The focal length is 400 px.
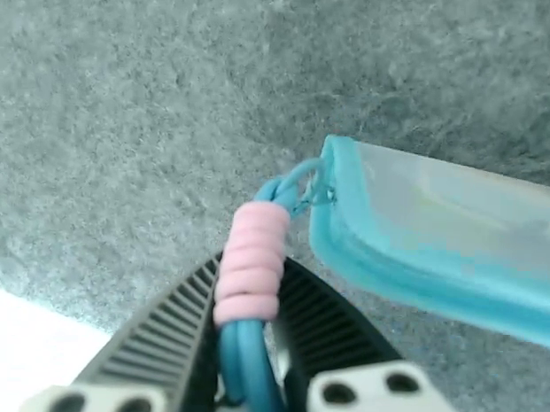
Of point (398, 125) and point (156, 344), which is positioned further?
point (398, 125)

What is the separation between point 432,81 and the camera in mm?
221

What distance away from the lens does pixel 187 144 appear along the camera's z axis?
9.35 inches

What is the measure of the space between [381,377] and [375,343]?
0.012m

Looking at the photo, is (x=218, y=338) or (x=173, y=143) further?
(x=173, y=143)

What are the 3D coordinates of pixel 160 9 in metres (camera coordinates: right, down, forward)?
(-0.067, -0.115, 0.236)

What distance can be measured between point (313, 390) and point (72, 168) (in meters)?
0.223

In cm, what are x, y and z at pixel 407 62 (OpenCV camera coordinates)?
(7.3, -7.9, 22.2)

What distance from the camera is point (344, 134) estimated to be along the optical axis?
0.227 m

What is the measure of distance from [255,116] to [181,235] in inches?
3.27

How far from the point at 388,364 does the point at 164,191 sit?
18.7cm

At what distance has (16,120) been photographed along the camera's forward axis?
0.816ft

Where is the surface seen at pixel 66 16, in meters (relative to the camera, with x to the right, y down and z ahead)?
(-0.125, -0.114, 0.242)

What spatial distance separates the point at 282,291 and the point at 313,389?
0.035 metres

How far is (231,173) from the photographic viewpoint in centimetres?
23.5

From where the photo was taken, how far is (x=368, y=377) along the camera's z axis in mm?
76

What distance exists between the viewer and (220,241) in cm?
23.8

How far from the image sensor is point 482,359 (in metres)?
0.228

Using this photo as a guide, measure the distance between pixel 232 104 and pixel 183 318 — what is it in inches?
6.39

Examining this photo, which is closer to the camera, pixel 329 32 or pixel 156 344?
pixel 156 344

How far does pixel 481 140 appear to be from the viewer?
0.722 feet
